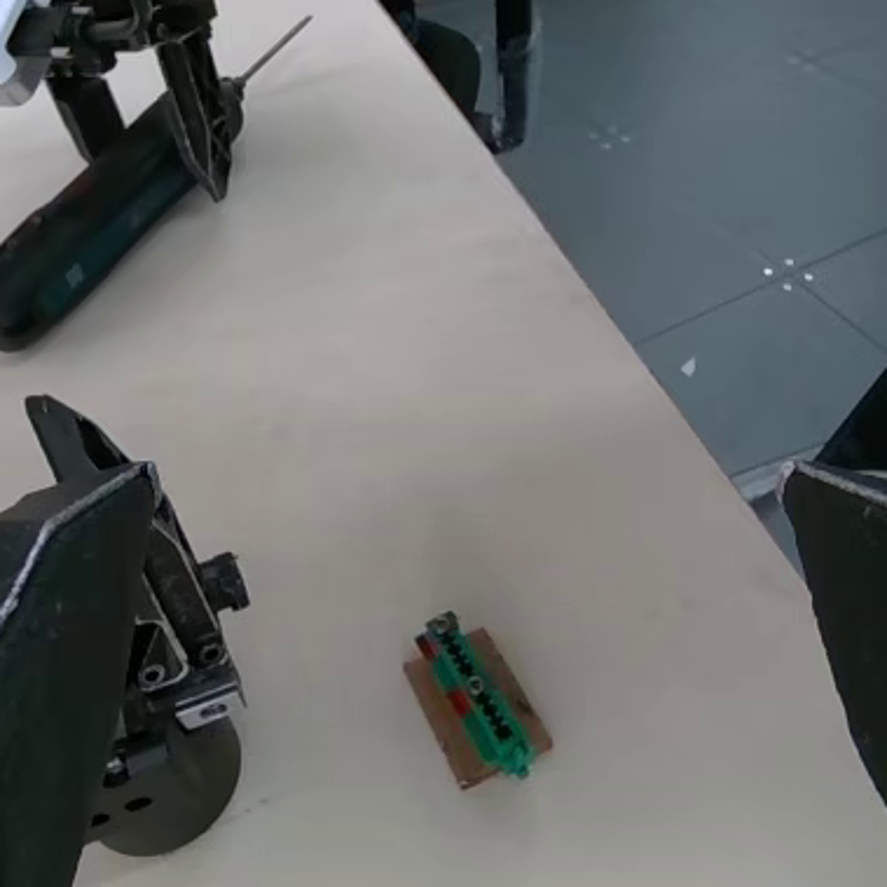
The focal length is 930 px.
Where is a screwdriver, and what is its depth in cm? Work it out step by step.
Position in the image: (54, 260)
Edges: (54, 197), (119, 262)
Apparent span = sqrt((119 - 54)^2 + (262 - 197)^2) = 92 px
Actual span ≈ 3.7 cm
Distance from the camera = focal length * actual span / apparent span = 930 * 3.7 / 92 = 37.4 cm
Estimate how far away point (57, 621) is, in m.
0.072
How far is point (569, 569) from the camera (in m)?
0.285
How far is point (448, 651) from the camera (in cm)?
25.8
